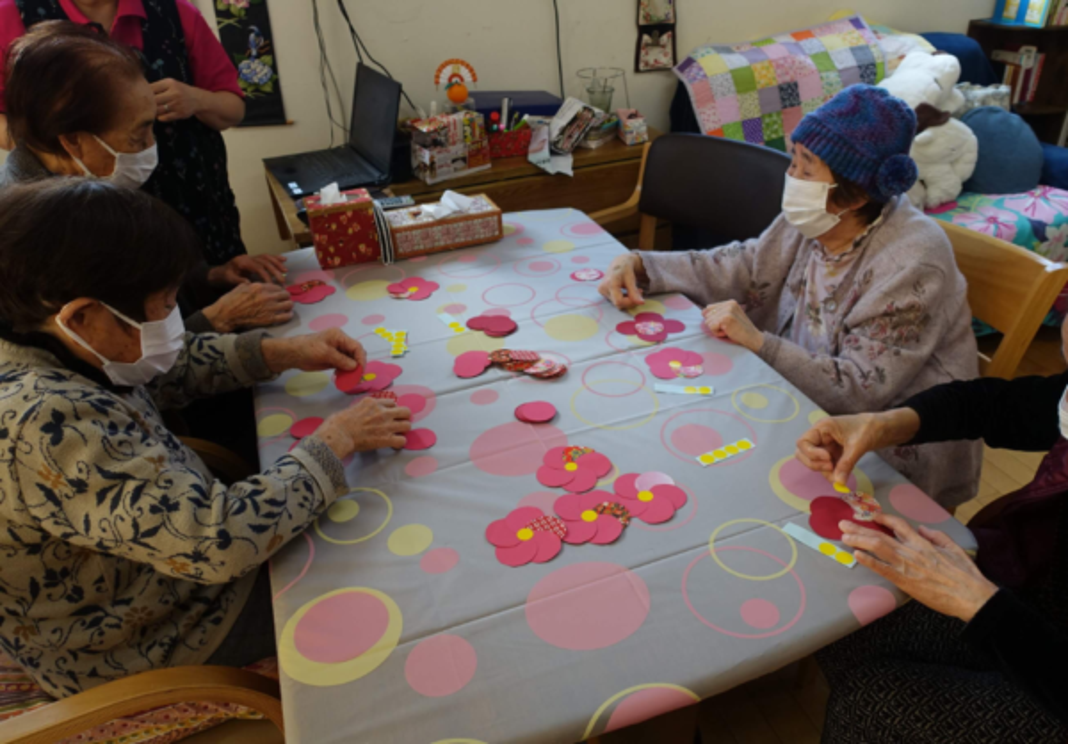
The laptop computer at pixel (x=358, y=146) lies at roughly 2.78 metres from the camera.
Relative to the camera, the elderly woman wearing white face mask at pixel (x=841, y=282) sits at a depth of 1.68 metres.
The pillow at pixel (x=1003, y=152) has a depth from the camera of 3.17 metres.
The distance from the laptop computer at pixel (x=358, y=146) to the pillow at pixel (x=1003, y=152) is 2.28 metres.
